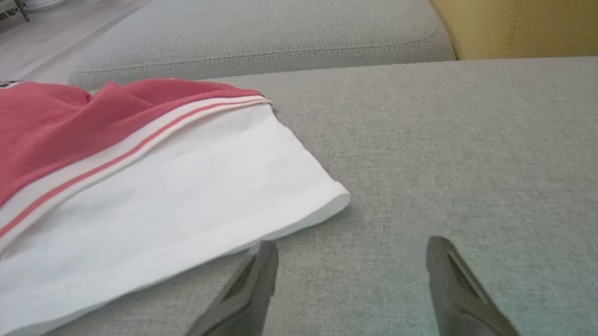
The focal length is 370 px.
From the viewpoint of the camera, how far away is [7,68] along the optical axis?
192.6 cm

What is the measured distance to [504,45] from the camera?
42.6cm

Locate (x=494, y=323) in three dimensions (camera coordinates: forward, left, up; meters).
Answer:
(0.067, -0.039, -0.031)

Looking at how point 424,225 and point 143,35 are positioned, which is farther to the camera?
point 143,35

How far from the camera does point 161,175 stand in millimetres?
188

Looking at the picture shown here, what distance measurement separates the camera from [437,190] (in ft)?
0.517

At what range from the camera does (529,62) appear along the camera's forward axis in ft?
0.909

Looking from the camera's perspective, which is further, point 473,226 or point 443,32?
point 443,32

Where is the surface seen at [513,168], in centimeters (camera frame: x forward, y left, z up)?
(16.3, -9.9, 0.1)

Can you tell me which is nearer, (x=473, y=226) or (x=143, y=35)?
(x=473, y=226)

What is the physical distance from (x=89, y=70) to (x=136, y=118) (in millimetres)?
406

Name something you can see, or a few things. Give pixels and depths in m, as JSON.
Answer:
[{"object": "white sleeve", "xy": [151, 221], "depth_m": 0.164}]

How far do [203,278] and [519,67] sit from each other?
266mm

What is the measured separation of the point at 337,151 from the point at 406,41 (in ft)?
1.162

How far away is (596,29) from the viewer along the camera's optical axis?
37.5cm

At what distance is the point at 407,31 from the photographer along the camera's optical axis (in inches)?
19.65

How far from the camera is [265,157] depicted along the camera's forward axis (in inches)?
7.55

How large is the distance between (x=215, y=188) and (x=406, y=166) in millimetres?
90
